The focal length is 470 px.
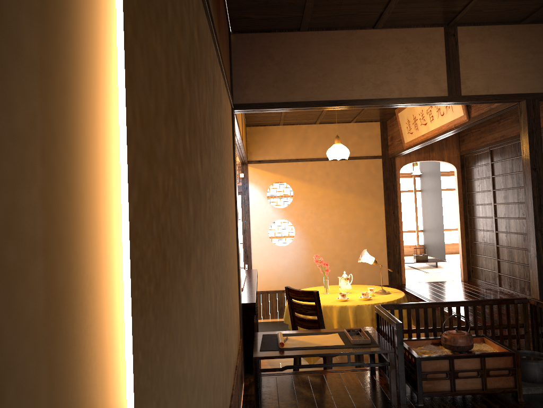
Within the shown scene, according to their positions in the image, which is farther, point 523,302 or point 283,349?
point 523,302

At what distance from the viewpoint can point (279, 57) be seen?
142 inches

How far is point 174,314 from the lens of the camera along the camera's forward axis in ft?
3.12

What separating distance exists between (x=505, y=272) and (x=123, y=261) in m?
5.12

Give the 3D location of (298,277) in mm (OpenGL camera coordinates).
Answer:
(421, -1368, -7386)

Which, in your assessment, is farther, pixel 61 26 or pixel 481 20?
pixel 481 20

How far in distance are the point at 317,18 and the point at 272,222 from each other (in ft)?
14.4

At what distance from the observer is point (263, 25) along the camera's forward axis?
3.50 m

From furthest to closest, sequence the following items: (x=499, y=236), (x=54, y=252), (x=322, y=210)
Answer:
(x=322, y=210), (x=499, y=236), (x=54, y=252)

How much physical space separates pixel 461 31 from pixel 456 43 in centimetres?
11

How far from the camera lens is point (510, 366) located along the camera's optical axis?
2893 millimetres

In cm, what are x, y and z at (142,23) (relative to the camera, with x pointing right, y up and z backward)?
(-21, 28, -78)

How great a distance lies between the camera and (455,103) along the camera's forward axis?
3659 millimetres

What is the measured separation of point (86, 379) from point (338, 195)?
22.8 feet

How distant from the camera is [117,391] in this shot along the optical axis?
78 centimetres

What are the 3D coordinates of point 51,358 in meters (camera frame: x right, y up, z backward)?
(-0.25, -0.19, -0.53)

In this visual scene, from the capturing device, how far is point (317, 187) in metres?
7.46

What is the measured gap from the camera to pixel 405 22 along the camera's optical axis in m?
3.55

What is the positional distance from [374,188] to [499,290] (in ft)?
7.54

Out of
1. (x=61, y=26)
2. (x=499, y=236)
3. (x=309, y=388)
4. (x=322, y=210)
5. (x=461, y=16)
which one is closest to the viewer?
(x=61, y=26)

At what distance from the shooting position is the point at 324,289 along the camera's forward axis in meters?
5.44

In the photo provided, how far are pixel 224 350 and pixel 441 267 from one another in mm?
8051

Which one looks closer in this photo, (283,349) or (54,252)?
(54,252)
